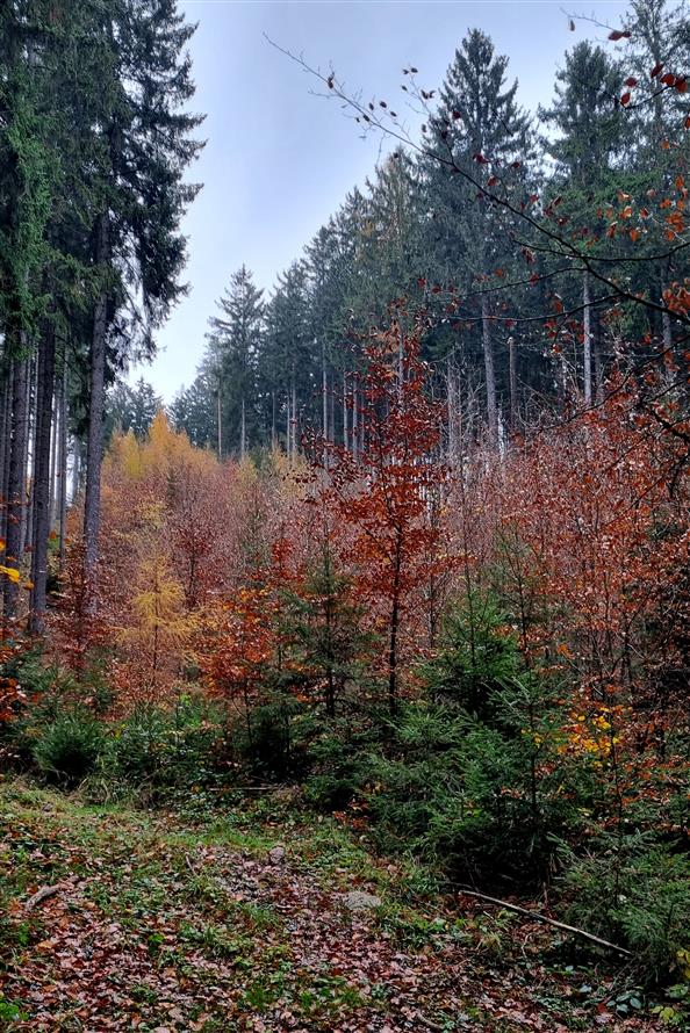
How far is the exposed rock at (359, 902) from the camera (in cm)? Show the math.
Endpoints: (343, 901), (381, 901)
Actual size ≈ 36.1 cm
Apparent size = 381 - 343 = 38 px
Focal length ≈ 620 px
Distance = focal length × actual size / apparent size = 620 × 36.1 / 38 = 589.0 cm
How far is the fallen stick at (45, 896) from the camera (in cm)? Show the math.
Endpoints: (24, 909), (61, 885)
Actual size ≈ 34.7 cm
Apparent size = √((61 - 24)² + (909 - 885)²) = 44 px
Distance = focal length × actual size / apparent size = 620 × 34.7 / 44 = 489.0 cm
